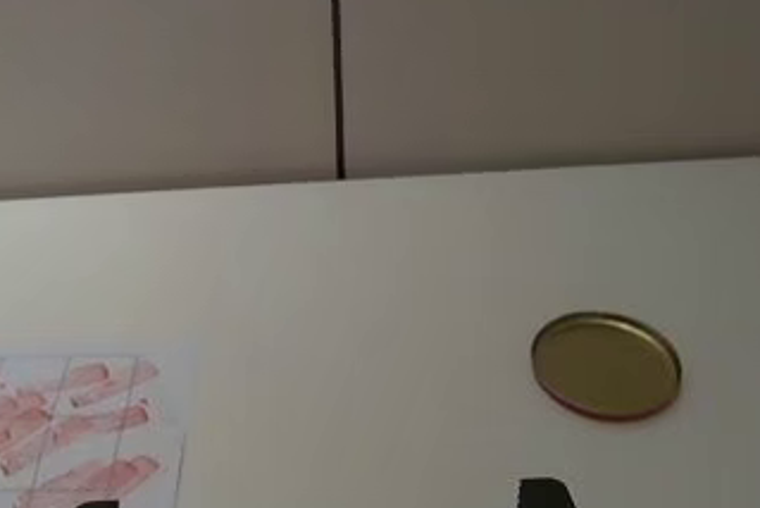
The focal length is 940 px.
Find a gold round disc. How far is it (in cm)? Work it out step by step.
Pixel: (608, 366)
Endpoints: (534, 367), (680, 367)
Size in pixels = 680 - 534 = 146 px
Actual size ≈ 6.6 cm
Distance from the camera = focal length × actual size / size in pixels = 940 × 6.6 / 146 = 42.5 cm
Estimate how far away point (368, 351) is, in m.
0.452
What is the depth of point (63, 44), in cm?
51.4
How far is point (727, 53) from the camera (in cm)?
54.5
